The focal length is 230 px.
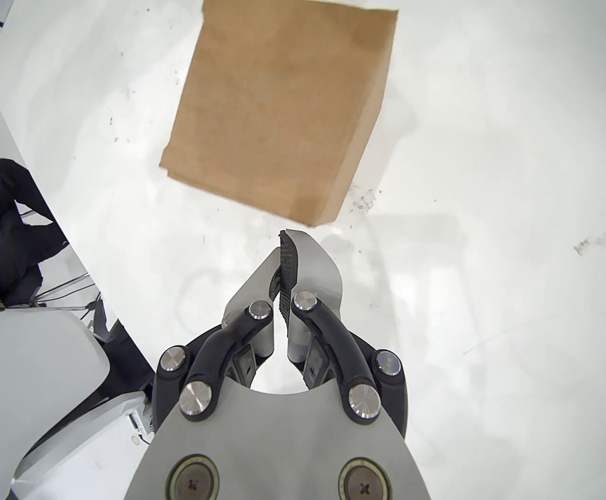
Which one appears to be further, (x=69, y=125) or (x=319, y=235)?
(x=69, y=125)

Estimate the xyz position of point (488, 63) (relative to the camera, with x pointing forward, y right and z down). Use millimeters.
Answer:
(120, 123, -109)

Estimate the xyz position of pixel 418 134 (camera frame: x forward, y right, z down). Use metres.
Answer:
(0.139, 0.085, -0.070)

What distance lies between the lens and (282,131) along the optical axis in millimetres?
90

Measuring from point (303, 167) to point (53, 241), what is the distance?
1.170m

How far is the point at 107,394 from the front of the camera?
34.6 cm

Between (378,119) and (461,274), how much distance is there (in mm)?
115

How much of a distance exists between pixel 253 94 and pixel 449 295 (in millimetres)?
163

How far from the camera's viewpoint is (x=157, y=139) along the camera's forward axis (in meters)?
0.211

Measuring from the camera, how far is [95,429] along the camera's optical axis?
313mm

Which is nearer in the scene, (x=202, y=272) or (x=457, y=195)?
(x=457, y=195)

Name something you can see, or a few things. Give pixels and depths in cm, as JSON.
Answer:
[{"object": "carton", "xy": [284, 108], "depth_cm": 8.8}]

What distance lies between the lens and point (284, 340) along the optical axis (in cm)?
19.1

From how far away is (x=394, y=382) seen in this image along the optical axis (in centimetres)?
6.5

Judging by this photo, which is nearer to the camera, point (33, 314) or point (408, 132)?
point (408, 132)

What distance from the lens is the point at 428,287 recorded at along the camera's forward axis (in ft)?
0.483

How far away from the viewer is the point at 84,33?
23.1 cm

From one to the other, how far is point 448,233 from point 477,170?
42mm
